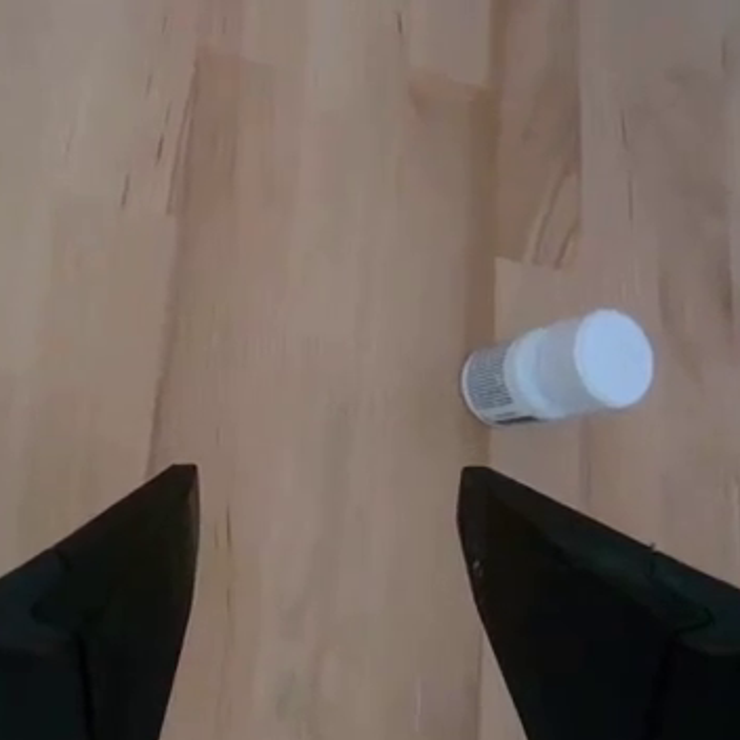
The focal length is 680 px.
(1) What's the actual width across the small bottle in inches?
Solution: 1.3
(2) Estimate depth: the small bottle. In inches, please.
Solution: 9.1
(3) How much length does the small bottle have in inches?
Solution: 2.9
